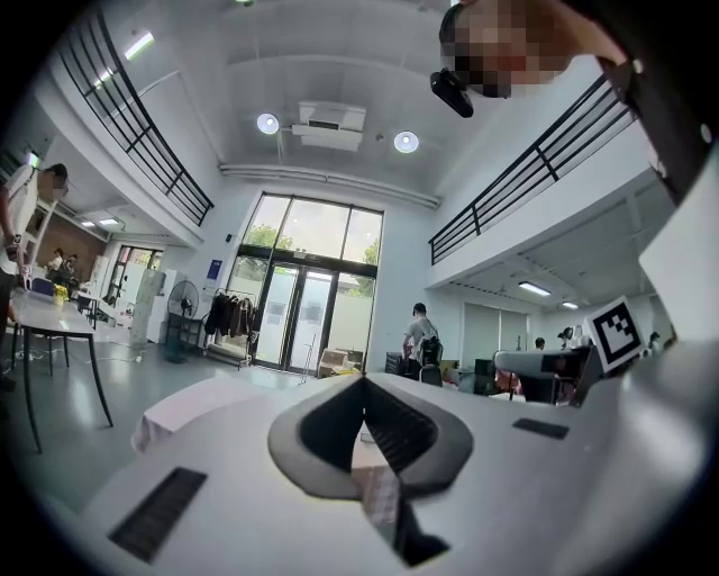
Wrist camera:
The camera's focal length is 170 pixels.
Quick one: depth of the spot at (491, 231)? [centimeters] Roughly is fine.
I'd say 222 centimeters.

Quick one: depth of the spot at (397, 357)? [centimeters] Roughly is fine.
I'd say 280 centimeters.

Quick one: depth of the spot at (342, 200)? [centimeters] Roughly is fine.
I'd say 443 centimeters.

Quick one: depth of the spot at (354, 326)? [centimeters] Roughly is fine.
I'd say 380 centimeters.

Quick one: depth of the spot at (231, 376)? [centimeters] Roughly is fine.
I'd say 237 centimeters.

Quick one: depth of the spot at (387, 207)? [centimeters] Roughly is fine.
I'd say 439 centimeters.

